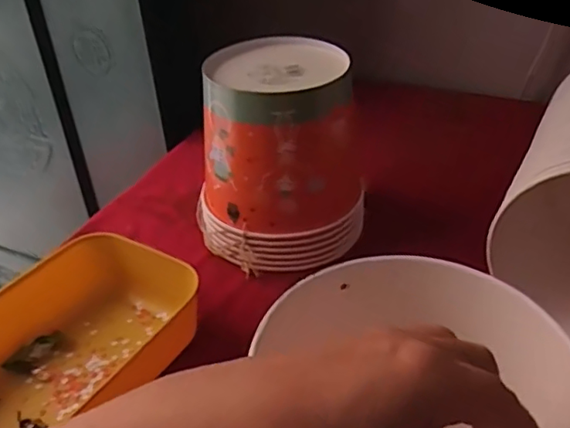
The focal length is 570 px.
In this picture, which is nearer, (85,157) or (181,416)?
(181,416)

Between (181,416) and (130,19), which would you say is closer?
(181,416)

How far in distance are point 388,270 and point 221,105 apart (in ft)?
0.76

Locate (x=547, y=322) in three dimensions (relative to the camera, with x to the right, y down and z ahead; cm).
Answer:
(13.7, 5.7, 30.0)

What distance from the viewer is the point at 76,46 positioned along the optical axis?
0.81m

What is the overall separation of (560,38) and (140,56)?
1.824 ft

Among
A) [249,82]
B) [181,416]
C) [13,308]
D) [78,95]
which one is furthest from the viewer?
[78,95]

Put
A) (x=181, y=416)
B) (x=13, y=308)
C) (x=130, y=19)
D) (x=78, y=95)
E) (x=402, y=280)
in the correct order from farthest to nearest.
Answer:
(x=78, y=95)
(x=130, y=19)
(x=13, y=308)
(x=402, y=280)
(x=181, y=416)

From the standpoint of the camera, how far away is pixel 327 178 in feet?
1.70

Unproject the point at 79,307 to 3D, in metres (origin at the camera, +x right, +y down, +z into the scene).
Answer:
(-0.177, 0.081, 0.494)

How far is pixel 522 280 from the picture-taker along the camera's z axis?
1.827ft

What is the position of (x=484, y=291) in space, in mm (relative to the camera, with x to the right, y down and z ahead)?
(112, 44, 323)

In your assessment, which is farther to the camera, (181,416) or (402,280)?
(402,280)

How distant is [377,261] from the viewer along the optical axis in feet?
1.14

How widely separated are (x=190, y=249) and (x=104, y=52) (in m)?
0.37

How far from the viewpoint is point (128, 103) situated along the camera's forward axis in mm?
804

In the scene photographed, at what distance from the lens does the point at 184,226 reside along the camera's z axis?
0.61 meters

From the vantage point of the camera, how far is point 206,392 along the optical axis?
20.3 cm

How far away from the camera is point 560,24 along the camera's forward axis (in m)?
0.77

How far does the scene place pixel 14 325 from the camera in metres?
0.46

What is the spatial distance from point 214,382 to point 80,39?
0.71m

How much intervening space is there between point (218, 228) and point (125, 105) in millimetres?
348
